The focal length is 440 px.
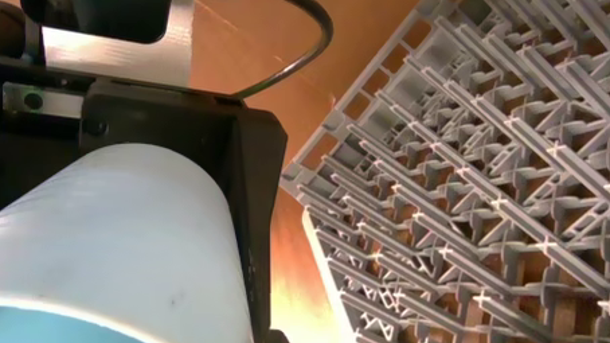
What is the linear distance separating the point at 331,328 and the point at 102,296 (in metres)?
0.526

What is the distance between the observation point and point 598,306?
33.3 centimetres

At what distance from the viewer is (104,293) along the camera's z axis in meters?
0.059

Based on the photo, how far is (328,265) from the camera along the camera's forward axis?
1.724ft

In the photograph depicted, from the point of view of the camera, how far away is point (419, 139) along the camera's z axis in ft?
1.880

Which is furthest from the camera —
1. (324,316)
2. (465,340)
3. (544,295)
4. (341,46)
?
(341,46)

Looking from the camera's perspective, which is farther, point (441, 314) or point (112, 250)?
point (441, 314)

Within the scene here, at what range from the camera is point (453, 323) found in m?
0.405

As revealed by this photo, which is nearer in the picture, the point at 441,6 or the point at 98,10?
the point at 98,10

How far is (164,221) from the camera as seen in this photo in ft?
0.292

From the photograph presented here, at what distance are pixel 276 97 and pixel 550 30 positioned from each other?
43.5cm

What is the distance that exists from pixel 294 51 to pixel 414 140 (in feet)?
0.994

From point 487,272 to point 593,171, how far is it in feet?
0.376

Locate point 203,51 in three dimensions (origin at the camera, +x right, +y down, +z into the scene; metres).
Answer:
(-0.175, -0.205, 0.740)

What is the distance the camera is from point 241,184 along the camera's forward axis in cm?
13.6

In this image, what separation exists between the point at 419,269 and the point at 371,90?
258 mm

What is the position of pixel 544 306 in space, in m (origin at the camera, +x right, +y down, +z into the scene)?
(0.183, 0.104, 0.353)

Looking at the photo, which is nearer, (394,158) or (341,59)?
(394,158)

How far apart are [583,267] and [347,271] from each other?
233 millimetres

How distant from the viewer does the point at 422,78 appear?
604mm

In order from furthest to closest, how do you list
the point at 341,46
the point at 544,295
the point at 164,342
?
the point at 341,46
the point at 544,295
the point at 164,342

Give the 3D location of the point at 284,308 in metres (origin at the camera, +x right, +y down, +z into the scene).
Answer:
(-0.033, 0.207, 0.650)

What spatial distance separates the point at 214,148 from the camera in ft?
0.523
